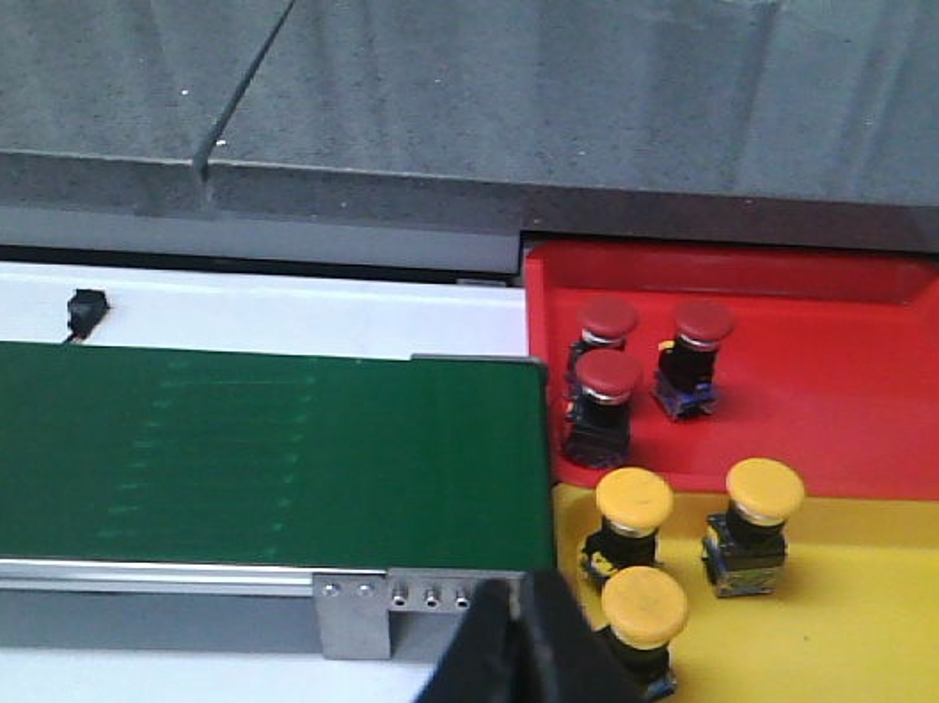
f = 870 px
The yellow tray at (893,702) and the red tray at (865,377) sit about 253 millimetres from each other.
Out of the yellow button at (645,602) and the red button at (609,318), closest to the camera is the yellow button.
The range from the camera to the red tray at (865,377) is 615 millimetres.
The z-distance from the camera to the yellow tray at (893,702) is 432 millimetres.
The yellow button at (645,602) is approximately 36 millimetres in width.
